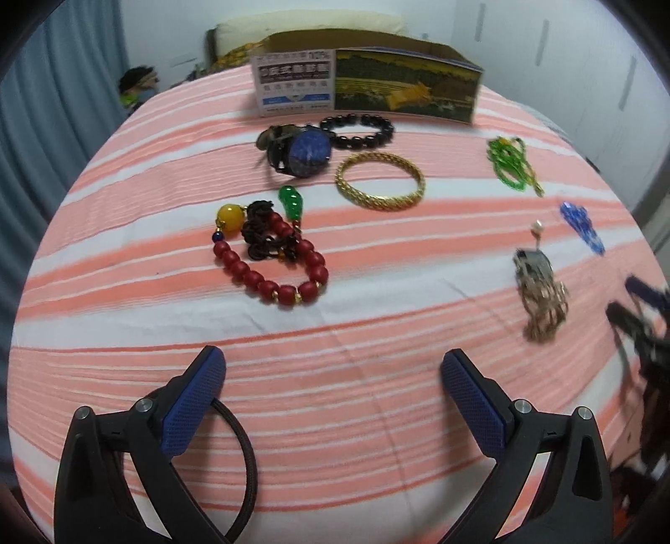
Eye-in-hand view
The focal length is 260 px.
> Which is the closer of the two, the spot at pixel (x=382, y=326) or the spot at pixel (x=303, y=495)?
the spot at pixel (x=303, y=495)
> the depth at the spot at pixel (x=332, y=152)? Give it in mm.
203 millimeters
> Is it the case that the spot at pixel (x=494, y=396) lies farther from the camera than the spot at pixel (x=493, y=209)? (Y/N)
N
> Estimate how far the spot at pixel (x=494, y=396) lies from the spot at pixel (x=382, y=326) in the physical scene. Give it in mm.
63 millimeters
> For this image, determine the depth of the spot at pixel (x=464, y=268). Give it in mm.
140 millimeters
